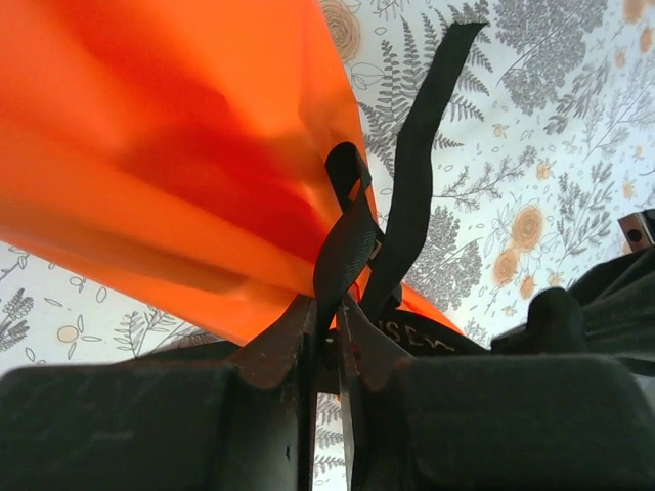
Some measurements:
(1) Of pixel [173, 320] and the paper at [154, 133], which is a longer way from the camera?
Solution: pixel [173, 320]
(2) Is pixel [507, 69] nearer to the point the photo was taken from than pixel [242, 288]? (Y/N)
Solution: N
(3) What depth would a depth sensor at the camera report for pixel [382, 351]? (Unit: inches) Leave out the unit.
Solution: 3.4
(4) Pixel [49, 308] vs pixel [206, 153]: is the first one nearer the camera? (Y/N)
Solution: N
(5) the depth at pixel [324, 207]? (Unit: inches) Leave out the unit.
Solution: 7.4
